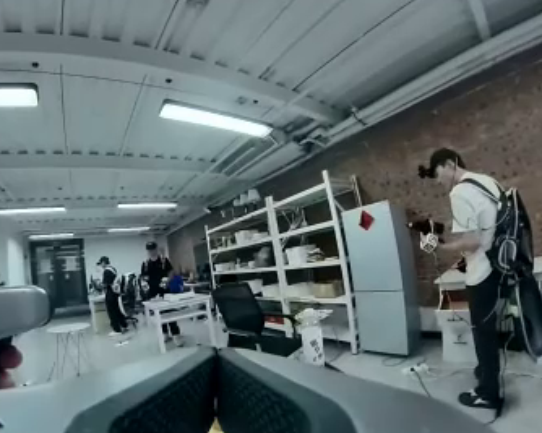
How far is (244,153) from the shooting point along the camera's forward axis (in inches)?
138.51

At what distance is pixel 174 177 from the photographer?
4324 millimetres

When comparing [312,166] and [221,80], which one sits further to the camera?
[312,166]

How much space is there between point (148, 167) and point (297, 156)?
2253mm

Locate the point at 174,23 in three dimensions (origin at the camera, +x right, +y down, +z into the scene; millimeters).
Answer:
(-632, -1437, 1445)

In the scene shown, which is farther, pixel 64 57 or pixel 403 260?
pixel 403 260

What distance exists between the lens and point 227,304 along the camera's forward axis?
204.6 cm

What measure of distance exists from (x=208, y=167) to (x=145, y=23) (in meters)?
2.705

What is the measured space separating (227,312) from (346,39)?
8.643 ft

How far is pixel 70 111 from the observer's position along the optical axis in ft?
6.203

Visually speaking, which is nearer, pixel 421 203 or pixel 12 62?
pixel 12 62

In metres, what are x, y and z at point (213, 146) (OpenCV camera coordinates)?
(-0.842, -1.066, 3.558)

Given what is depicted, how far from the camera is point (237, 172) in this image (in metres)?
3.948

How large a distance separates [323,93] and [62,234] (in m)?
6.066

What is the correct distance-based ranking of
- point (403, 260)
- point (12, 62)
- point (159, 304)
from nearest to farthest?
point (12, 62)
point (403, 260)
point (159, 304)

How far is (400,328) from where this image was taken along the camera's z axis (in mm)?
2153

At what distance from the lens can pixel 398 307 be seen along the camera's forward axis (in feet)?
7.151

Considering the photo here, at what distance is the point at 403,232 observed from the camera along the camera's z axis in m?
2.425

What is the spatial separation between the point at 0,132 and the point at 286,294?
407.7 centimetres

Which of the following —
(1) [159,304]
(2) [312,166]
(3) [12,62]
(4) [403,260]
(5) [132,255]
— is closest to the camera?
(3) [12,62]

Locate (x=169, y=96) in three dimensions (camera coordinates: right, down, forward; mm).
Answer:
(-991, -1257, 2232)

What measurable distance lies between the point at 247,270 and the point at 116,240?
365.6 cm

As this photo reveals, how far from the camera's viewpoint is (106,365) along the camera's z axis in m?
2.406
